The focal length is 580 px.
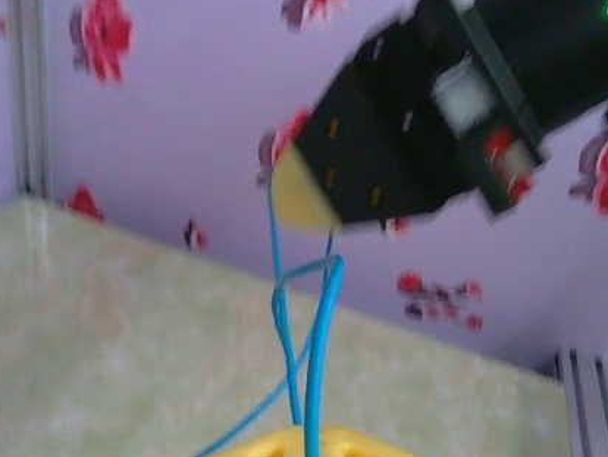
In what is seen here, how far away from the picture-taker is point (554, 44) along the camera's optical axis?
0.551 feet

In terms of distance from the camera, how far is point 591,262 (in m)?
0.636

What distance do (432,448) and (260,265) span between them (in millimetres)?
342

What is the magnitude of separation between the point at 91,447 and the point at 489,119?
16.45 inches

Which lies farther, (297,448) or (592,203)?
(592,203)

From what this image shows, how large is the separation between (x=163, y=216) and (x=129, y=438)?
14.76 inches

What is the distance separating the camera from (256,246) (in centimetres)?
75.9

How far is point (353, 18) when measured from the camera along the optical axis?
2.004 ft

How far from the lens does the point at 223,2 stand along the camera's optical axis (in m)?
0.642

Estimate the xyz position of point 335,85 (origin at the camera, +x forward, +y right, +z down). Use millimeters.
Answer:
(190, 10, -47)

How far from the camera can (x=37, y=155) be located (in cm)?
77.8

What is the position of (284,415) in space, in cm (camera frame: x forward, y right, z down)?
(51.7, -1.8, 16.9)

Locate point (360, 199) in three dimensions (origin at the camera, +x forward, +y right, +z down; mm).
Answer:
(200, 19, -10)

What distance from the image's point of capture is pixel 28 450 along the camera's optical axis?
1.439ft

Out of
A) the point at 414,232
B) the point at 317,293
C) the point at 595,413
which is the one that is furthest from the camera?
the point at 317,293

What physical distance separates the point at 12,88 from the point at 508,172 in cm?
72.6

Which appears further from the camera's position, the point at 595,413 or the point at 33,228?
the point at 33,228

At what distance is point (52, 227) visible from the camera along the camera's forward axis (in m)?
0.705

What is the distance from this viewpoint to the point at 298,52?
64.1cm

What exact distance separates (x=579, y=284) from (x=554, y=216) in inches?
3.47

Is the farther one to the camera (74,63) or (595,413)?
(74,63)

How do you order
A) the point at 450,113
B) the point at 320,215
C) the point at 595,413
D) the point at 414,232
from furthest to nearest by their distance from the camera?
the point at 414,232 > the point at 595,413 > the point at 320,215 > the point at 450,113

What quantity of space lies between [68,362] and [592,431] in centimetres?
51.4
